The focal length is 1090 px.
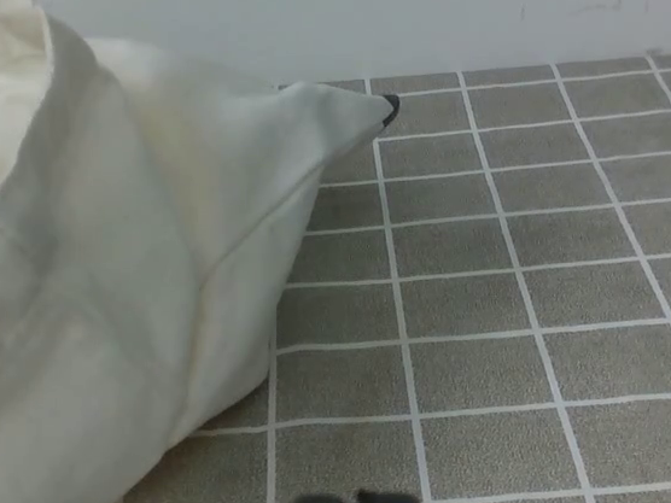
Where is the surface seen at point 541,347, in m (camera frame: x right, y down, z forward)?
(0.076, 0.036, 0.406)

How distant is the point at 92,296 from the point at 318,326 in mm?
137

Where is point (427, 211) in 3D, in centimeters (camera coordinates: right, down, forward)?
(4.1, -1.8, 48.8)

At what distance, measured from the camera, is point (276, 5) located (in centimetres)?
57.6

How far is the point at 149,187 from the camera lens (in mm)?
320

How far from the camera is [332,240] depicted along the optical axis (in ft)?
1.55

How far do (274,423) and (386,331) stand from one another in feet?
0.21

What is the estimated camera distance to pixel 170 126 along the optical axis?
1.109 ft

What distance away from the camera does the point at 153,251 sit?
322 mm

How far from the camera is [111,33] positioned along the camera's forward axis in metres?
0.58

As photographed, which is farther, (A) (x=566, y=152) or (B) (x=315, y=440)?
(A) (x=566, y=152)

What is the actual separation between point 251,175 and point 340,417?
0.09 meters

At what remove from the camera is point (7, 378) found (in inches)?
11.06

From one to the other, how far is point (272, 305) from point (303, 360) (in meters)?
0.05

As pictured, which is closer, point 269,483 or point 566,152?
point 269,483

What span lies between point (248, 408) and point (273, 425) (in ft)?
0.04

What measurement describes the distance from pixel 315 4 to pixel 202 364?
0.949 feet

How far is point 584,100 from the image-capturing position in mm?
572

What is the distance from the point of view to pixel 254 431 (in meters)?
0.37

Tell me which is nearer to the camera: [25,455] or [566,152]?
[25,455]

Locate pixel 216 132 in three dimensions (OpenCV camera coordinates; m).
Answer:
(-0.038, -0.038, 0.347)
